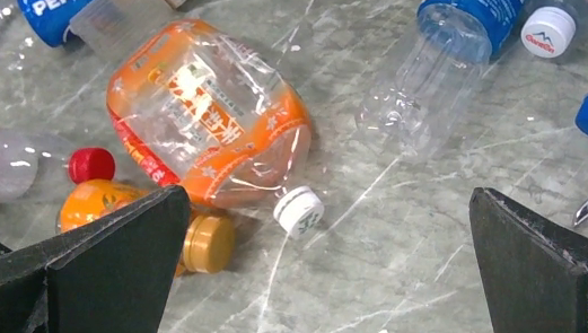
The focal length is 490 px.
Along the camera's viewing axis, the spot at pixel x=386, y=322 is 31.9 cm out.
Comparing the spot at pixel x=243, y=322 and the spot at pixel x=481, y=206, the more distant object is the spot at pixel x=243, y=322.
In this photo, of the spot at pixel x=261, y=224 and the spot at pixel x=400, y=316, the one closer to the camera is the spot at pixel x=400, y=316.
The depth at the spot at pixel x=183, y=178 is 34.9 cm.
The camera is separated from the spot at pixel x=498, y=19 by 31.8 cm.
